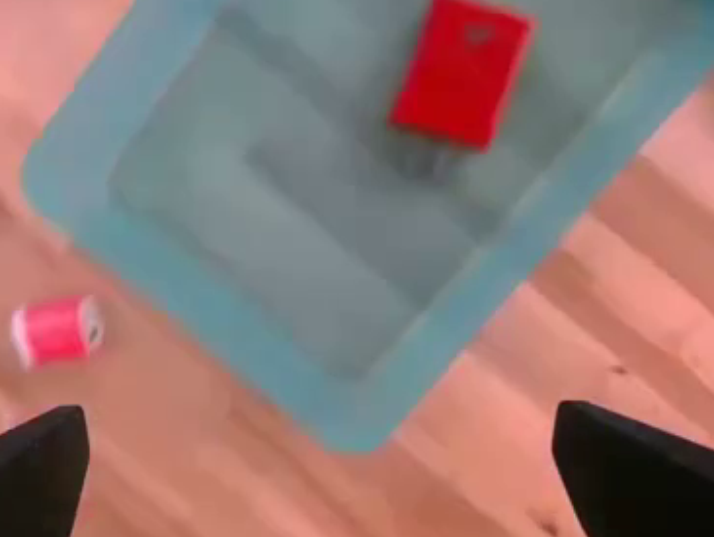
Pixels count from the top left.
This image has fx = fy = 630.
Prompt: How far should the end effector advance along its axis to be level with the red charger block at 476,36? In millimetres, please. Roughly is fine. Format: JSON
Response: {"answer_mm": 199}

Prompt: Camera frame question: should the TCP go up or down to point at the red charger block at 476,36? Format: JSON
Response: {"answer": "up"}

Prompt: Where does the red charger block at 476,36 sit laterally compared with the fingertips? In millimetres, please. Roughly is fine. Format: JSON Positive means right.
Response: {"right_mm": 76}

